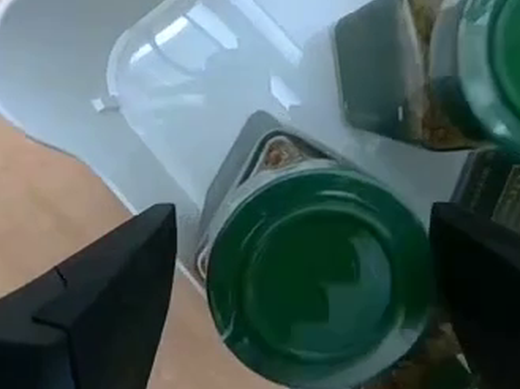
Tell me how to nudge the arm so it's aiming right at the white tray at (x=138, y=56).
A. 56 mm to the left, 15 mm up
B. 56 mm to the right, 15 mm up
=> A.
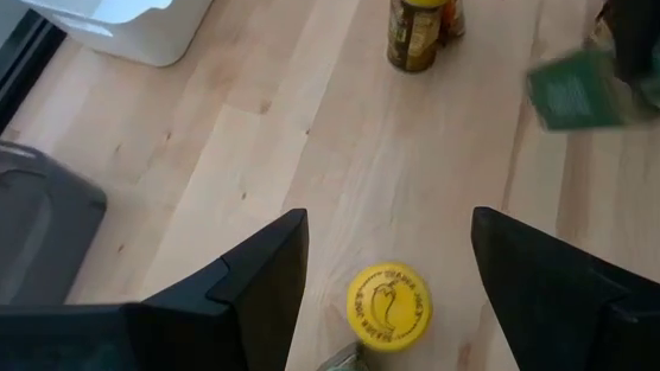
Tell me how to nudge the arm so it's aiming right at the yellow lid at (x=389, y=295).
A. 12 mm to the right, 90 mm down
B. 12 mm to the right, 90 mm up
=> A.
